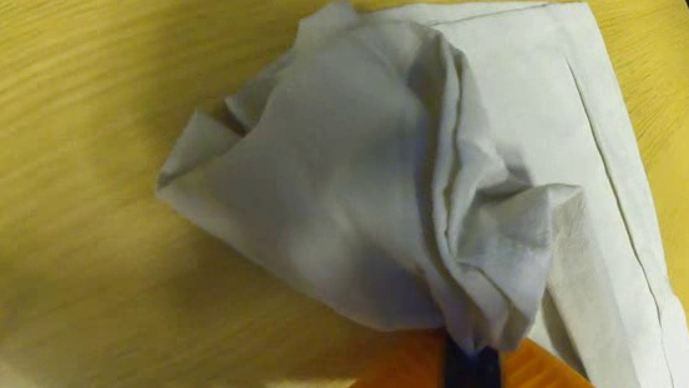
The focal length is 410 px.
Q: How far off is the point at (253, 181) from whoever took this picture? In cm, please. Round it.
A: about 11 cm
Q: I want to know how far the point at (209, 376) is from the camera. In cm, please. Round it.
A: about 11 cm
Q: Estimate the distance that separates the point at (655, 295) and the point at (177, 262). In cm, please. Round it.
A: about 26 cm
